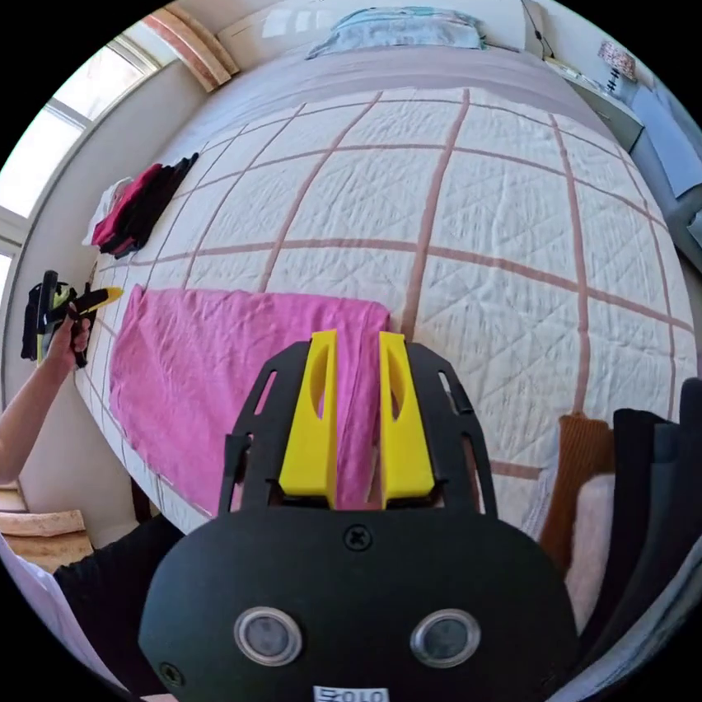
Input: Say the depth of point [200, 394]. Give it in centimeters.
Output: 24.6
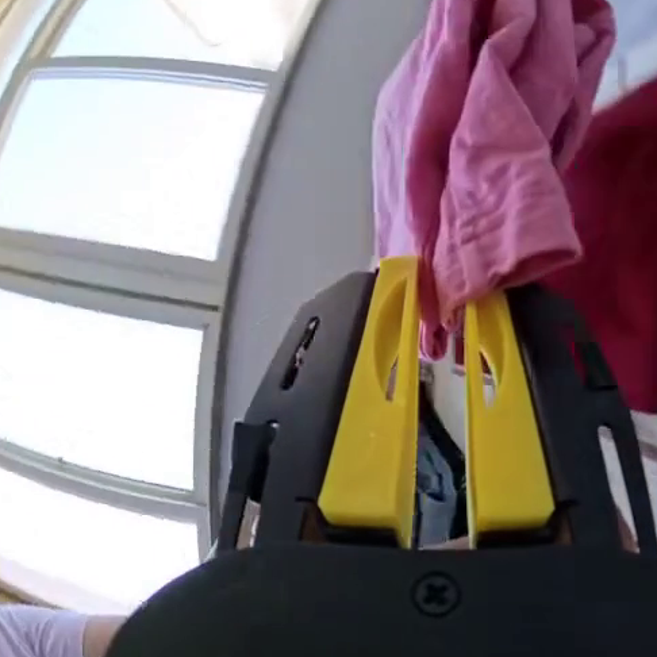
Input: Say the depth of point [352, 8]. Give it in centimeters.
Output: 99.9
